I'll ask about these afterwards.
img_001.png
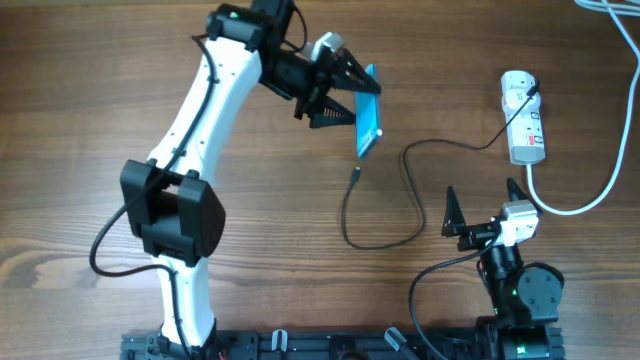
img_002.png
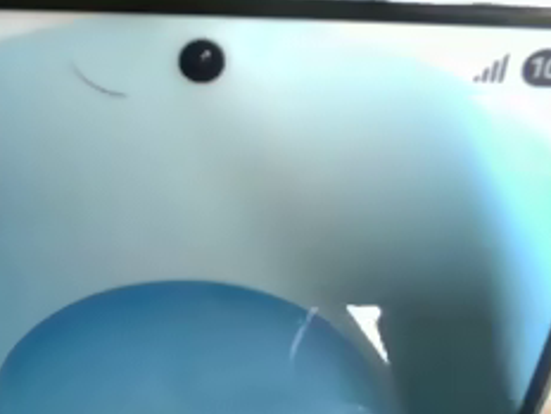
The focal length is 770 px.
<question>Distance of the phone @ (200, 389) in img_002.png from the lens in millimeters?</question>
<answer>76 mm</answer>
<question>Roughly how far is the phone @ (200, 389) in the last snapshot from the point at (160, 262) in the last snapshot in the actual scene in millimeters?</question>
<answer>15 mm</answer>
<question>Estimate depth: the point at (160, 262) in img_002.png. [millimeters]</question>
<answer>69 mm</answer>
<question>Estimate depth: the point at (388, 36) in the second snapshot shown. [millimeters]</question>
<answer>62 mm</answer>
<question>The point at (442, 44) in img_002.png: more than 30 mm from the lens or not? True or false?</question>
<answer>True</answer>
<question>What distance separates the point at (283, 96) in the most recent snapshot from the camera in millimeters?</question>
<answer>63 mm</answer>
